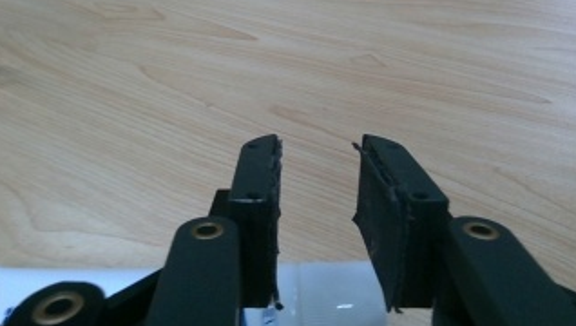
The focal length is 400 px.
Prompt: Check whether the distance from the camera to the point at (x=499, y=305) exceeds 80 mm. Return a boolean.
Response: false

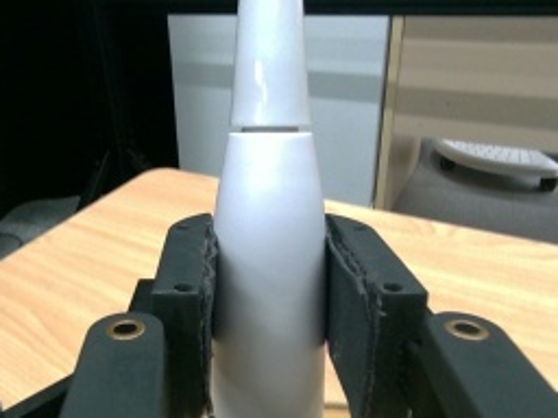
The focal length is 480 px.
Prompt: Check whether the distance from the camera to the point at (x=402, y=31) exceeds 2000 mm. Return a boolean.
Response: false

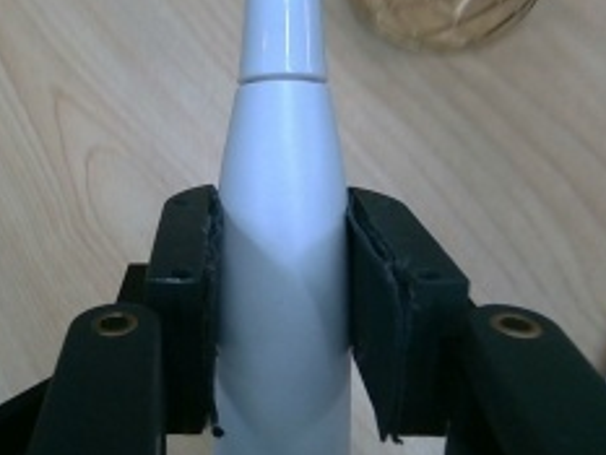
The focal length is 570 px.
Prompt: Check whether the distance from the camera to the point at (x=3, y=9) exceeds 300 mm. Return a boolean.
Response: false

